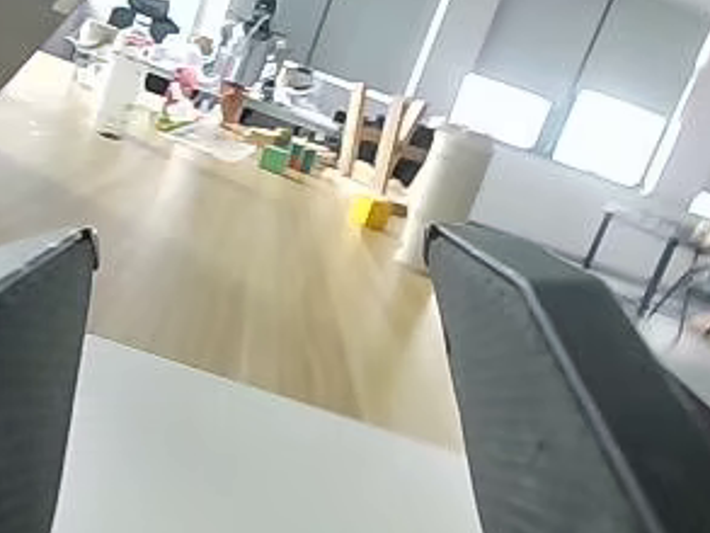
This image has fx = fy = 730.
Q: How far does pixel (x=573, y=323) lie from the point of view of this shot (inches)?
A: It's roughly 2.8 in from the lens.
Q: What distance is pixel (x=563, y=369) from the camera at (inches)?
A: About 2.7 in.
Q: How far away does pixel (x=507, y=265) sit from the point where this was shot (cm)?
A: Depth: 7.9 cm.
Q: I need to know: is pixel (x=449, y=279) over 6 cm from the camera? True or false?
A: true
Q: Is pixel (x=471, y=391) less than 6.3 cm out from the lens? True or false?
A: false
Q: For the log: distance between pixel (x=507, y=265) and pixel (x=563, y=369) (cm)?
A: Looks like 1.5 cm.
